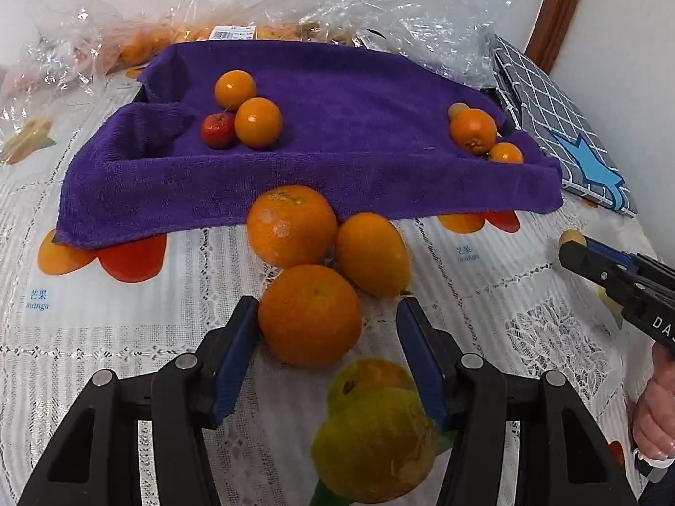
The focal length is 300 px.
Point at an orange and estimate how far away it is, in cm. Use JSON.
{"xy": [310, 311], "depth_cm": 10.1}
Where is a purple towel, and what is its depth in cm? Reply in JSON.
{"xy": [364, 137], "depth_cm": 22.6}
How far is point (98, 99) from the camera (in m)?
0.218
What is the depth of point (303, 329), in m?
0.100
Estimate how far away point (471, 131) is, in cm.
22.4
